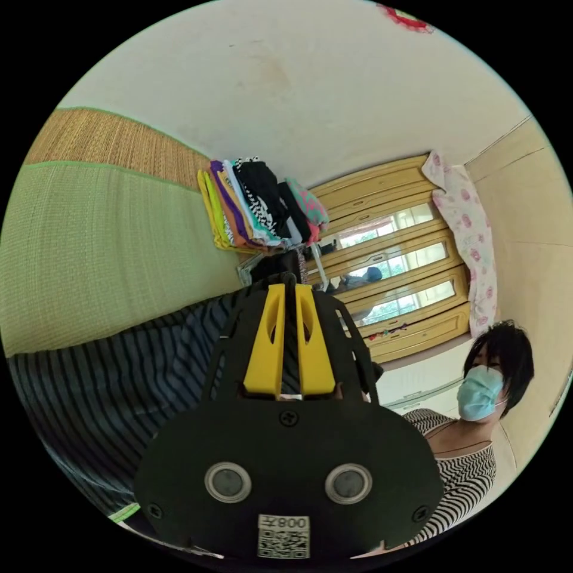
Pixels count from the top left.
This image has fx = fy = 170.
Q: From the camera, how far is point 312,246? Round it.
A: approximately 1.4 meters
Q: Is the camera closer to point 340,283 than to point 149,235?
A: no
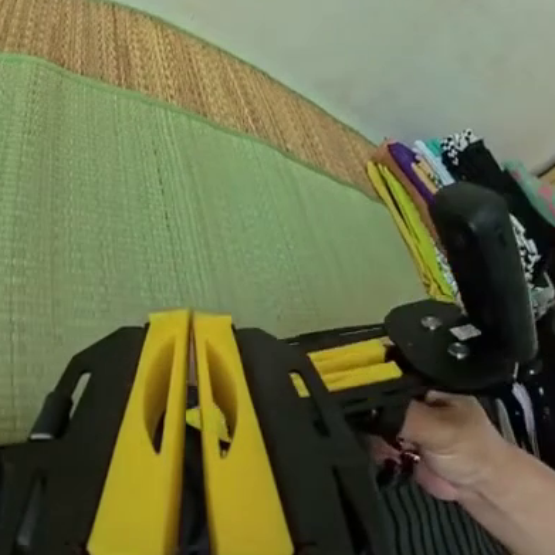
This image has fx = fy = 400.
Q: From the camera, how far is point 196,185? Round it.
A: approximately 0.5 meters
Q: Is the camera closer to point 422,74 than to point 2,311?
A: no
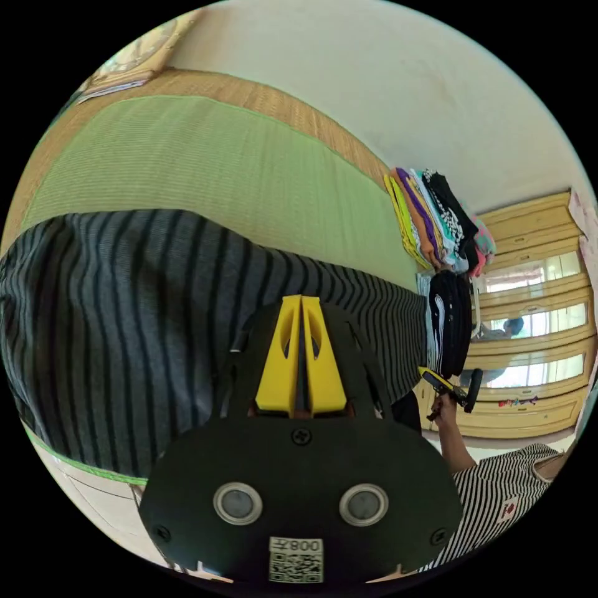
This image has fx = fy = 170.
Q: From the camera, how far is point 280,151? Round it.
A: approximately 0.3 meters
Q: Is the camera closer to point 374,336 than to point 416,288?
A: yes
